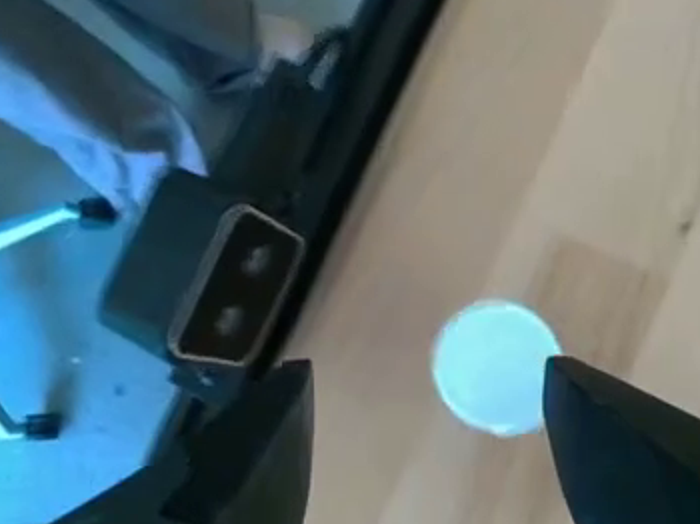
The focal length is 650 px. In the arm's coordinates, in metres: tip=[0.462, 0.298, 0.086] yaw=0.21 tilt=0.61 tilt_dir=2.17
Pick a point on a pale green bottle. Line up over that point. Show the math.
Pale green bottle: at (497, 367)
Going straight down, the gripper lands at: (458, 394)
Error right in the picture ≈ 0.008 m
Error up in the picture ≈ 0.005 m
Picture right, in the arm's axes = (cos(yaw), sin(yaw)) = (cos(0.21), sin(0.21)) = (0.978, 0.208)
Picture up, in the arm's axes = (-sin(yaw), cos(yaw)) = (-0.208, 0.978)
Move = error right × picture right + error up × picture up = 0.008 × (0.978, 0.208) + 0.005 × (-0.208, 0.978) = (0.007, 0.007) m
New position = tip + move = (0.462, 0.298) + (0.007, 0.007) = (0.469, 0.305) m
Distance to move = √(0.007² + 0.007²) = 0.010 m
Lined up before moving (within 0.02 m)? 0.010 < 0.02, so yes
